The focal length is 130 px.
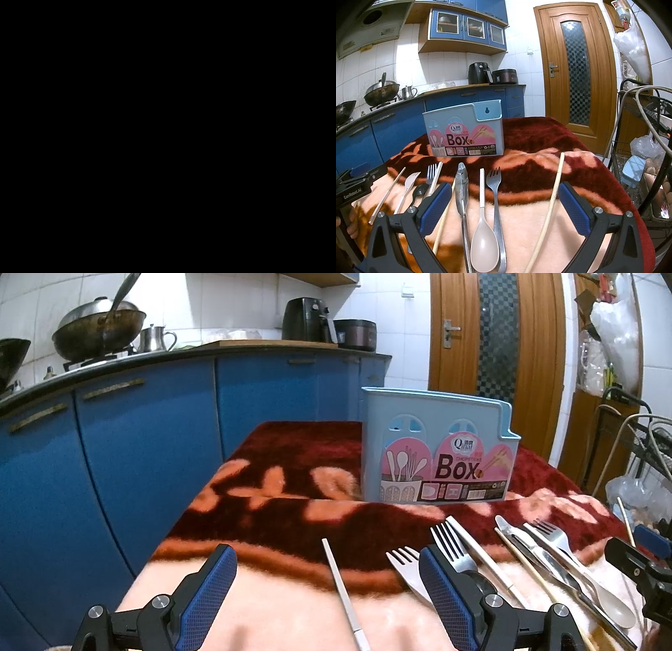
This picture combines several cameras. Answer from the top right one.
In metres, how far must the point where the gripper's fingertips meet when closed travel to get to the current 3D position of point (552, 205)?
0.06

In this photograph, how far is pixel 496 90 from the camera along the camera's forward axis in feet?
3.85

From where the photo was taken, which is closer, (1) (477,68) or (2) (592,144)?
(1) (477,68)

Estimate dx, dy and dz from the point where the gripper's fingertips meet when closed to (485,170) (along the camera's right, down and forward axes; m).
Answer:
(-0.036, 0.007, 0.094)

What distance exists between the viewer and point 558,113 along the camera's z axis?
140.0 centimetres

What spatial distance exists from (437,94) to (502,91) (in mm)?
707

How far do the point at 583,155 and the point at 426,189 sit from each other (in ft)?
0.99

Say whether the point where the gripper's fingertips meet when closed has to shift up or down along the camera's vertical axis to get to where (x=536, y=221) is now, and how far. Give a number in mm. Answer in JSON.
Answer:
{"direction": "down", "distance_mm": 46}

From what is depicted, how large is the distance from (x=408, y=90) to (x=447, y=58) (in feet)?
1.99

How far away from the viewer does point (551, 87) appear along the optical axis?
52.09 inches

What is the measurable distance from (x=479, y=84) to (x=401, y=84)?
0.78 meters

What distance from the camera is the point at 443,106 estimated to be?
78.7 cm

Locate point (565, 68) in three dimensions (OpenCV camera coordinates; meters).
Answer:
(0.680, -0.858, 1.129)

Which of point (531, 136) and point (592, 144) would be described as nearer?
point (531, 136)

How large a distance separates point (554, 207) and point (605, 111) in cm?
142.9

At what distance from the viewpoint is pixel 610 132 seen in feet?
3.45

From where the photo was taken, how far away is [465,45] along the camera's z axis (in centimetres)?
102.0

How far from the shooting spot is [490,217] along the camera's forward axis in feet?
0.43

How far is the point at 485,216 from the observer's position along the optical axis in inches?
5.25

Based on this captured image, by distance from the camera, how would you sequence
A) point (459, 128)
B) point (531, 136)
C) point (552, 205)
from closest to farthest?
point (552, 205) → point (459, 128) → point (531, 136)

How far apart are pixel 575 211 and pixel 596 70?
59.11 inches

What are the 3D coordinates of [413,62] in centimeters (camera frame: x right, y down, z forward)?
(-89.6, -82.5, 83.2)

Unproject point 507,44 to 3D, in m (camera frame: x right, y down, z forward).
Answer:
(0.052, -1.394, 1.362)

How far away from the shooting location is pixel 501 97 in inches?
49.34

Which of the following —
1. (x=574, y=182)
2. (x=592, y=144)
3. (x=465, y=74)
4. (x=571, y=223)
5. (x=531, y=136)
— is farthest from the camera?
(x=465, y=74)

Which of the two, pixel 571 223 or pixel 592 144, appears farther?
pixel 592 144

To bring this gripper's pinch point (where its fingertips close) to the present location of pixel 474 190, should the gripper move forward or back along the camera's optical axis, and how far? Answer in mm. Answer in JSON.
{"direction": "forward", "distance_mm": 48}
